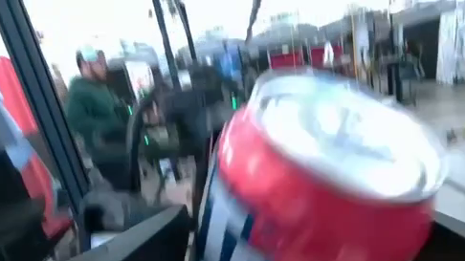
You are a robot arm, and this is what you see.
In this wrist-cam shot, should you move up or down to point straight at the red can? Up.
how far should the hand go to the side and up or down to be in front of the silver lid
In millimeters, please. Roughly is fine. Right: 12 mm and up: 35 mm.
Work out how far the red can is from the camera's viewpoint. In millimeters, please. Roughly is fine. Approximately 62 mm.
